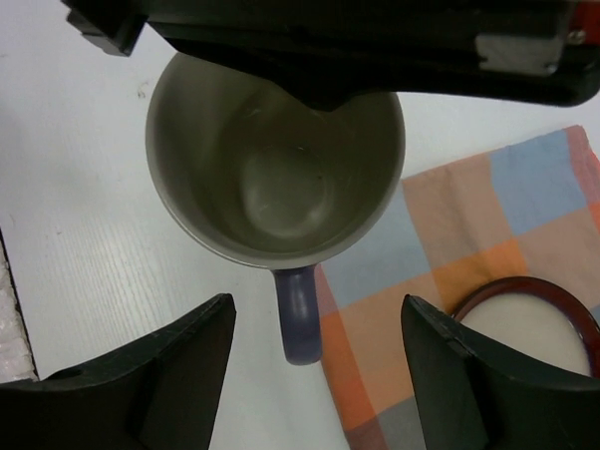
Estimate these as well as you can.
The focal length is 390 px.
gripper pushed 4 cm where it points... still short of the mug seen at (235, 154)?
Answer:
yes
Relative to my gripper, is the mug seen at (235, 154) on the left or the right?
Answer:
left
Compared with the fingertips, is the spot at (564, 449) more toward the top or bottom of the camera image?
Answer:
bottom
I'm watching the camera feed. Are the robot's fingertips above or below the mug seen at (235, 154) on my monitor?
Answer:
below
